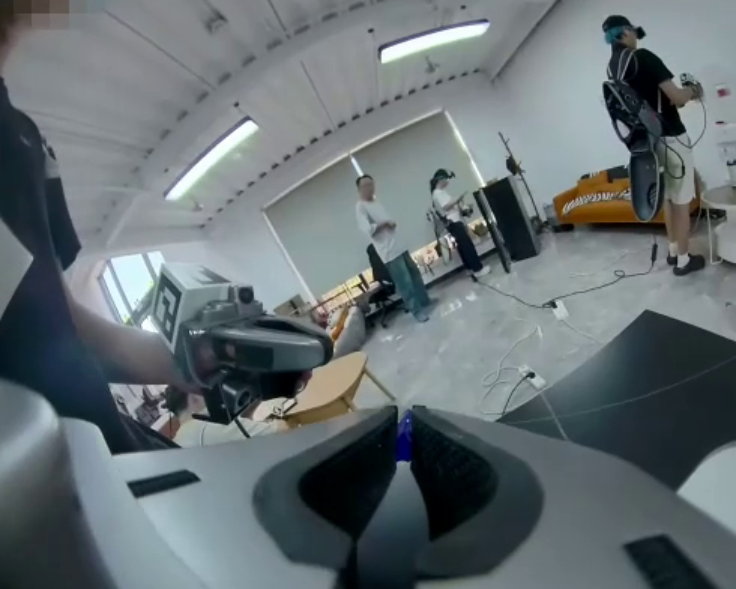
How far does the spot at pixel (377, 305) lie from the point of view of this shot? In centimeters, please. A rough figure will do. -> 354
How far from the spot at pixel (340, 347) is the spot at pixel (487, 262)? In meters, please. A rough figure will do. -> 2.46
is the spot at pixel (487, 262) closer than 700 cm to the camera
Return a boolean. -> true
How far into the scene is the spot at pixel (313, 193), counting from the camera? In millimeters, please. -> 3570
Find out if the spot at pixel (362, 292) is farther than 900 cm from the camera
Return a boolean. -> false
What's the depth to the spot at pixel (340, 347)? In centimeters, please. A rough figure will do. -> 270
